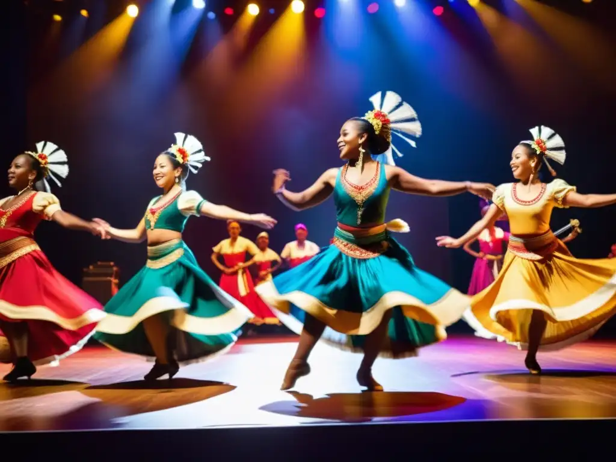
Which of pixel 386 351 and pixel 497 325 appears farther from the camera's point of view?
pixel 497 325

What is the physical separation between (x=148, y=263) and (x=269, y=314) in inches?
188

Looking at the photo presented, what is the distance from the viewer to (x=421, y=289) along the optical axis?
295 centimetres

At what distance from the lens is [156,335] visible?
360 centimetres

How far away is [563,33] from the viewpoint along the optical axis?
26.4 feet

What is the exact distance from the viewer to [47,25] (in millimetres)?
7941

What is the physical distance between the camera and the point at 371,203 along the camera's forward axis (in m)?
3.18

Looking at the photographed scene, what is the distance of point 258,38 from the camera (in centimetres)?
846

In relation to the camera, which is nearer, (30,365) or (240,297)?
(30,365)

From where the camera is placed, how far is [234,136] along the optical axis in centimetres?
898

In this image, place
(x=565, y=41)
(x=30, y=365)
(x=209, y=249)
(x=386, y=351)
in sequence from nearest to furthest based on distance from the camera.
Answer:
(x=386, y=351) → (x=30, y=365) → (x=565, y=41) → (x=209, y=249)

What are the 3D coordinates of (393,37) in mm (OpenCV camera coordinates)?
(1242, -2822, 8461)

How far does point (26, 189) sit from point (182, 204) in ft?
4.08

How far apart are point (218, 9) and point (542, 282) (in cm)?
627

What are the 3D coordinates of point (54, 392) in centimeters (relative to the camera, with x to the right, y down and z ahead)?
(-148, 95, 339)

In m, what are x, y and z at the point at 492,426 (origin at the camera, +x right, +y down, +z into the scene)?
(0.74, 0.78, 2.32)

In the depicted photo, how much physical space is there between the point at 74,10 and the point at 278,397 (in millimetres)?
6925

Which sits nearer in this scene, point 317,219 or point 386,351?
point 386,351

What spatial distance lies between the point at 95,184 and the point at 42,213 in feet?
16.2

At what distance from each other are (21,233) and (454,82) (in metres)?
6.52

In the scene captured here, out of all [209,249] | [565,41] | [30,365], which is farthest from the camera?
[209,249]

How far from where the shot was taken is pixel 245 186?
30.3 ft

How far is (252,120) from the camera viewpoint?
8.89 metres
